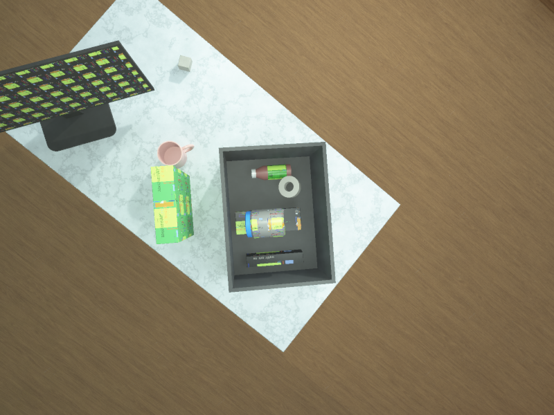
- Find the depth of the box located at <172, 204>. Tell me briefly.
- The z-distance from the camera to the box located at <172, 204> is 3.2ft.
- how far point <276, 269> from the bottle located at <271, 171>
Tell me briefly.
- The direct distance between point <276, 269> and the bottle located at <271, 171> works out to 1.1ft.
- How far is the box located at <172, 204> to the jar located at <265, 223>? Tell me briefly.
- The distance of the box located at <172, 204> from the jar located at <265, 223> is about 0.9ft.
